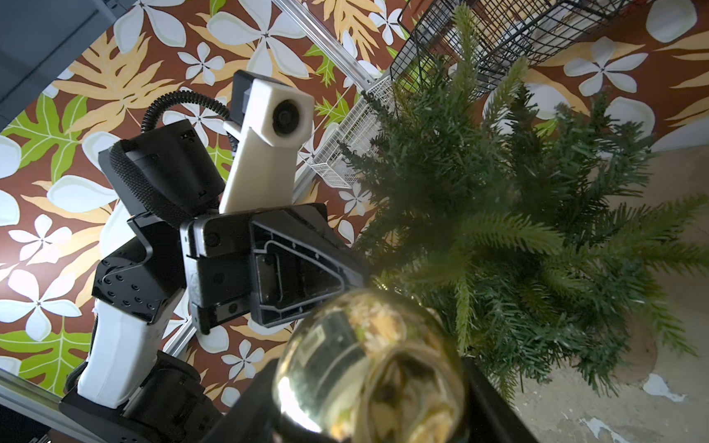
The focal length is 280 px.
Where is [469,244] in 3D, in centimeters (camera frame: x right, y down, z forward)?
(8.8, 1.6, 20.7)

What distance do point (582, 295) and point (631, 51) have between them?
0.360 meters

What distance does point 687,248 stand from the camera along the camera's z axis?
0.168 m

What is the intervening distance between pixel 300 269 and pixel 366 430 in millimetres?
122

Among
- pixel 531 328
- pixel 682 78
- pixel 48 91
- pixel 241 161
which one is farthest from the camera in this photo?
pixel 48 91

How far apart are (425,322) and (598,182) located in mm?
232

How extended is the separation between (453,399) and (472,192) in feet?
0.597

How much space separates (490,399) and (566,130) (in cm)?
17.0

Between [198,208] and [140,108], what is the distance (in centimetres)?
63.6

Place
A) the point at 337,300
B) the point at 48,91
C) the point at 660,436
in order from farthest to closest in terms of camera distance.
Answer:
the point at 48,91
the point at 660,436
the point at 337,300

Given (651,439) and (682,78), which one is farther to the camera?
(682,78)

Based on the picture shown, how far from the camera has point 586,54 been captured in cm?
39.2

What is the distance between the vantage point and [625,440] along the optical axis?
0.275 m

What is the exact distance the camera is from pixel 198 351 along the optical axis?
2.380 ft

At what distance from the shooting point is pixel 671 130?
395 mm

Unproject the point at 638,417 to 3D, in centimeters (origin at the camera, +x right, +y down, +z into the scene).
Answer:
(29.4, 18.8, 27.6)

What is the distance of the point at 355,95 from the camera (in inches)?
31.95

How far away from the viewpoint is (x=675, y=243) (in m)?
0.183

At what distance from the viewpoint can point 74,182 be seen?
0.644 m

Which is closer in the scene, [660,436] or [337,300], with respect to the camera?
[337,300]

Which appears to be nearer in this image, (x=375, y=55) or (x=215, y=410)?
(x=215, y=410)

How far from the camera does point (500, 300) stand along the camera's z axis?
0.772 feet

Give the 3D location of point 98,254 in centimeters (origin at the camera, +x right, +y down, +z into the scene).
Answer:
(-57.8, 6.9, 65.9)
